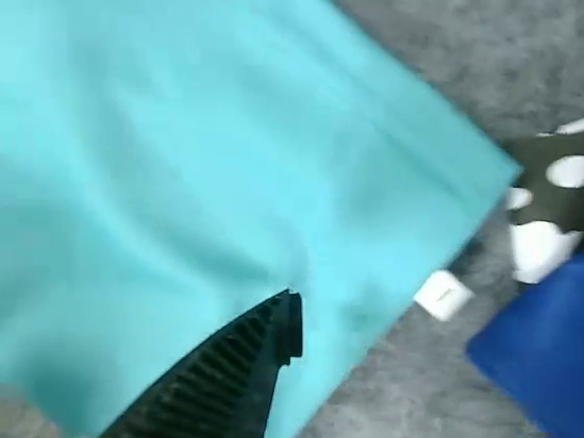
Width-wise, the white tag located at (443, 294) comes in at 1.6 cm.
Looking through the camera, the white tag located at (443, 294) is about 17.0 cm away.
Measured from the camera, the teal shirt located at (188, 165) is 16.1 cm away.
